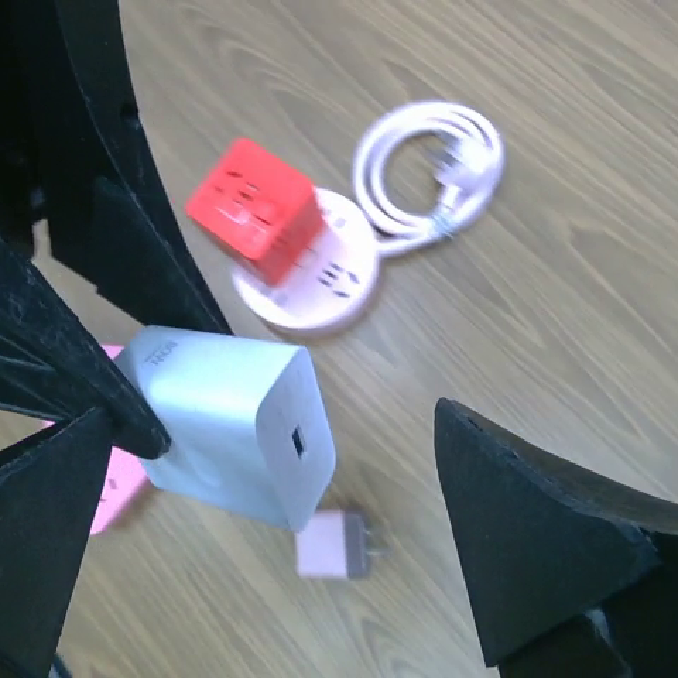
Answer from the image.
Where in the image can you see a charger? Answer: (239, 431)
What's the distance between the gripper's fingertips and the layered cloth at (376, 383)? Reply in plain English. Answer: The camera can't see the layered cloth from here.
